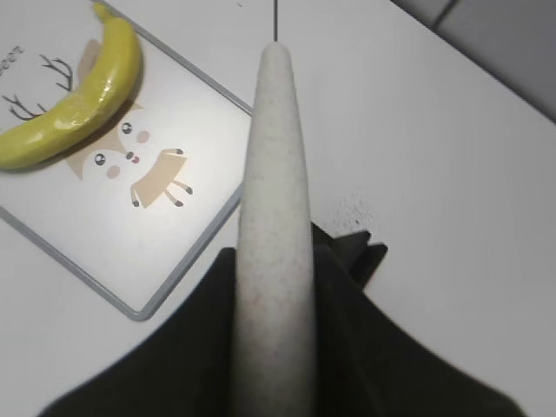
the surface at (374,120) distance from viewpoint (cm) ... 43.8
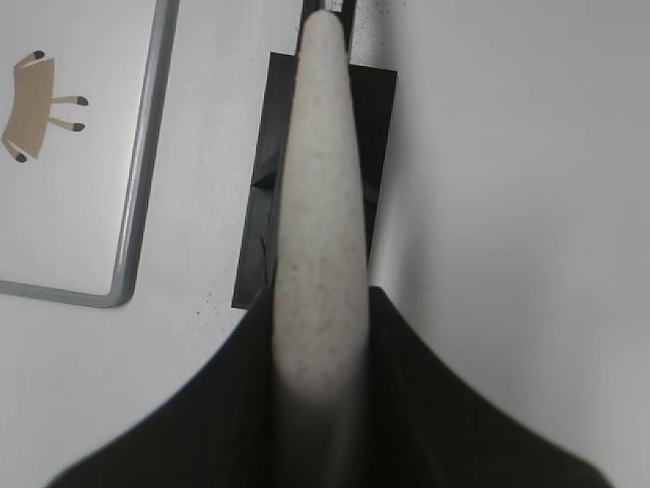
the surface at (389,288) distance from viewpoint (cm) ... 30.9
